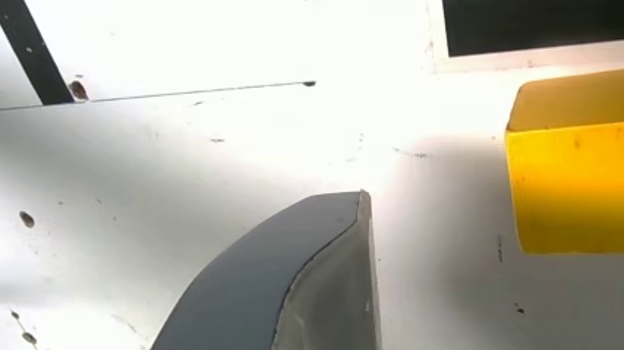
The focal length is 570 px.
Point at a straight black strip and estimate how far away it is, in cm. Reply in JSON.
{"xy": [3, 2], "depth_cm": 23.3}
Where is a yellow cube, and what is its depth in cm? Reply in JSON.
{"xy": [591, 164], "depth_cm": 15.1}
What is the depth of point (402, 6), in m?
0.182
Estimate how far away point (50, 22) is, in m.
0.231
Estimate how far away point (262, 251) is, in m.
0.101
